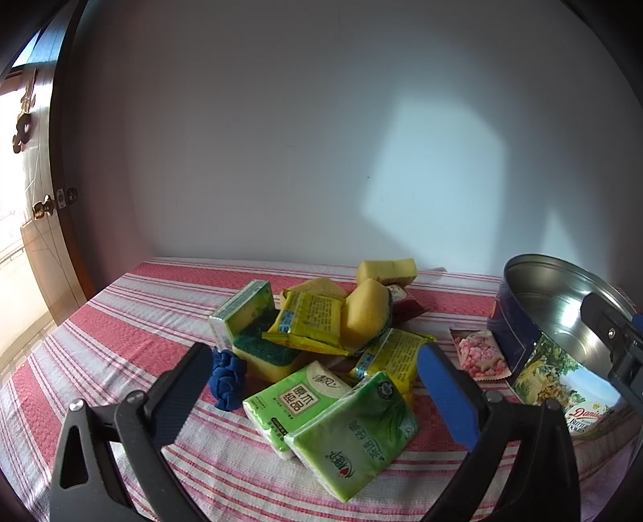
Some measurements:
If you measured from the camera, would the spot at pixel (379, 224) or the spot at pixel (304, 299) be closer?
spot at pixel (304, 299)

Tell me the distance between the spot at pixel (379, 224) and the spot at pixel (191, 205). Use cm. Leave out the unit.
34.5

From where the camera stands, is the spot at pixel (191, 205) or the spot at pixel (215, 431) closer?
spot at pixel (215, 431)

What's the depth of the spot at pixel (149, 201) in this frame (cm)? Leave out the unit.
43.5

